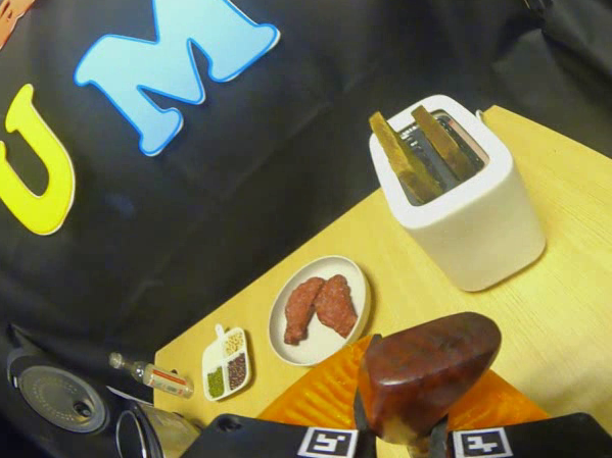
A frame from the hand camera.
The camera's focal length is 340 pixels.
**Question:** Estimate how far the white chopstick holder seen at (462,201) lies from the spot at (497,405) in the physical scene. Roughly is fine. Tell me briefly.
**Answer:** 8 inches

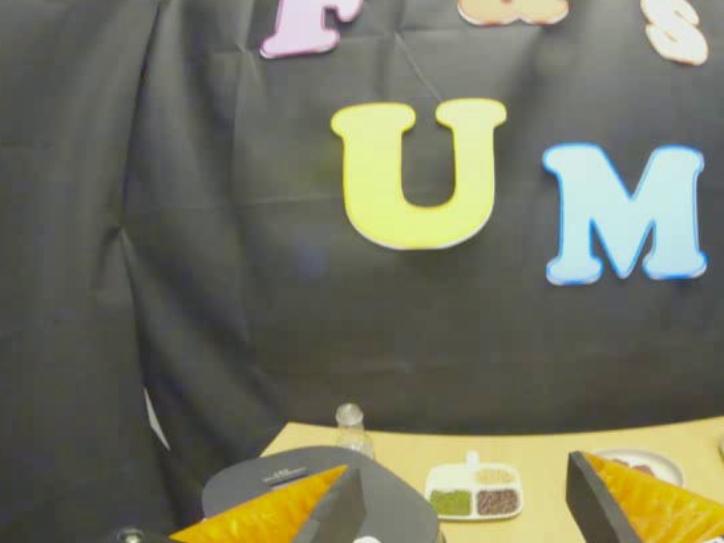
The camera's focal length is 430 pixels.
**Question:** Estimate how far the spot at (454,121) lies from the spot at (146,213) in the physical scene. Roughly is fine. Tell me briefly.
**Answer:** 30 inches

